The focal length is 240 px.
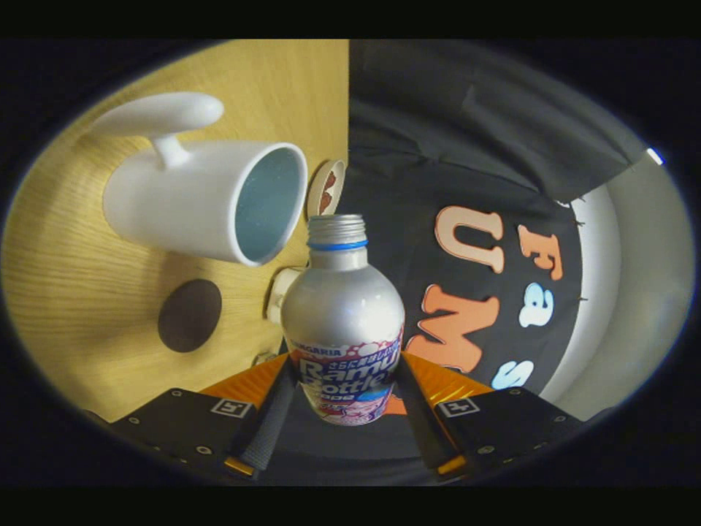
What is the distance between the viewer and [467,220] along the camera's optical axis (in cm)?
76.1

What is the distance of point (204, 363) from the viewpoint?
23.7cm

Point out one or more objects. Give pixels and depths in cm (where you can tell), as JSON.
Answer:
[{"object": "white cup", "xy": [188, 201]}, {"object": "small round disc", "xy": [324, 187]}, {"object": "thick rounded handle", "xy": [162, 117]}, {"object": "wooden worktop", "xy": [85, 307]}, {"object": "bottle", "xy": [342, 321], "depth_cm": 9.5}, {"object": "dark round coaster", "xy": [190, 315], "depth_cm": 20.4}]

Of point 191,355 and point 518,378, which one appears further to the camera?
point 518,378

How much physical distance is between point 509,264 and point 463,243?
0.203 metres

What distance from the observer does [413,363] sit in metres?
0.119

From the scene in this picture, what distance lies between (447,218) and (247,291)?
69.3cm

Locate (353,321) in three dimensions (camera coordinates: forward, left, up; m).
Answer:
(0.096, -0.001, -0.027)

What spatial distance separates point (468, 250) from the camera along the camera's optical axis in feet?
2.442

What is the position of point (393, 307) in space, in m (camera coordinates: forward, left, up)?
(0.108, -0.020, -0.024)

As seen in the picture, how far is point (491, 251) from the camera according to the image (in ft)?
2.414

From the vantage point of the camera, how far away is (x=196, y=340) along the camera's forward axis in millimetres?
218

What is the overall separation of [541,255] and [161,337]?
1.086 metres

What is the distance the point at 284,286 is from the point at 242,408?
0.352m

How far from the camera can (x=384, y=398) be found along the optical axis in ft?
0.418

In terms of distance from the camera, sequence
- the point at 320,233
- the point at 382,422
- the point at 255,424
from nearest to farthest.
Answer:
the point at 255,424 < the point at 320,233 < the point at 382,422

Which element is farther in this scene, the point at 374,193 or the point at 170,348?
the point at 374,193

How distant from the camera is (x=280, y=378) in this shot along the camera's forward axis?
0.334ft
